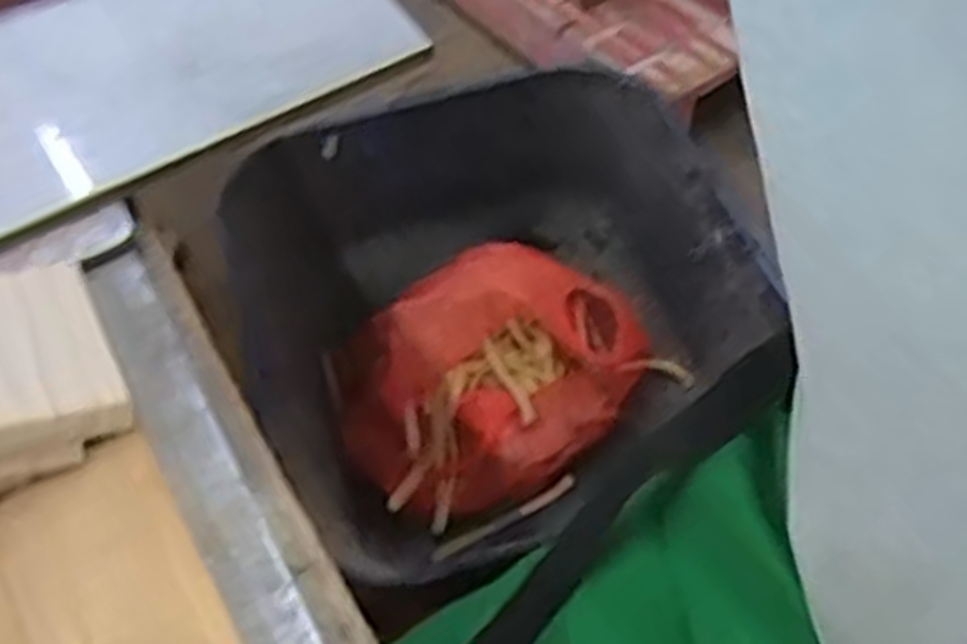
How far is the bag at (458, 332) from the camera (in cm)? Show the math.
Edge pixels: (380, 490), (612, 287)
Physical size ~ 31.9 cm
Apparent size = sqrt((612 - 380)**2 + (490 - 287)**2) = 308 px
Focal length ~ 1130 px
Depth = focal length * physical size / apparent size = 1130 * 31.9 / 308 = 117.0 cm
